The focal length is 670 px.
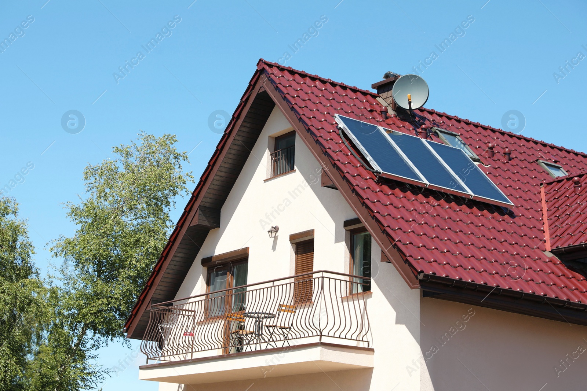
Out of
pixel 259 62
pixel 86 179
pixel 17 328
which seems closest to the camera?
pixel 259 62

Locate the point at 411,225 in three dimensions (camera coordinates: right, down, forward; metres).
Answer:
(2.05, 0.52, 11.64)

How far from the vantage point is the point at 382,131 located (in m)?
14.3

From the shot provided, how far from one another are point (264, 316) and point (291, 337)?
2.20 feet

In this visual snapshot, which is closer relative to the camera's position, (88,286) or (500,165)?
(500,165)

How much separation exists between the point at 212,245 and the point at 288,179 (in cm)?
309

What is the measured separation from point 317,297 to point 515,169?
6.65 meters

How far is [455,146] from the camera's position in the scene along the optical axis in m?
15.8

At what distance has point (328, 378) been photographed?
12.3m

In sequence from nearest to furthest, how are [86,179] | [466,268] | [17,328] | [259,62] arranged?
[466,268], [259,62], [17,328], [86,179]

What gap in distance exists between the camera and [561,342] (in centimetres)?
1241

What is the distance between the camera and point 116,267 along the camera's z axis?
3359 cm

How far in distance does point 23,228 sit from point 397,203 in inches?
968

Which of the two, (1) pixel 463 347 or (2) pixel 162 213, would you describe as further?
(2) pixel 162 213

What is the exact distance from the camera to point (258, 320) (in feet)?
42.1

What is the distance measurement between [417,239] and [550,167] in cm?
759

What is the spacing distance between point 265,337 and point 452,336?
3903mm

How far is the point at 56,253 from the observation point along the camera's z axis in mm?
33469

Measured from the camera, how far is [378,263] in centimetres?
1218

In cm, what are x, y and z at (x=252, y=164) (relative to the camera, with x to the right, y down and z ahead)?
(-98, -76, 1628)

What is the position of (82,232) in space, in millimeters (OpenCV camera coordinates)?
(-10716, 1881, 34062)

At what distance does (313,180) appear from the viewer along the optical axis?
14.2 metres

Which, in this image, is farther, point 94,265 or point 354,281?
point 94,265
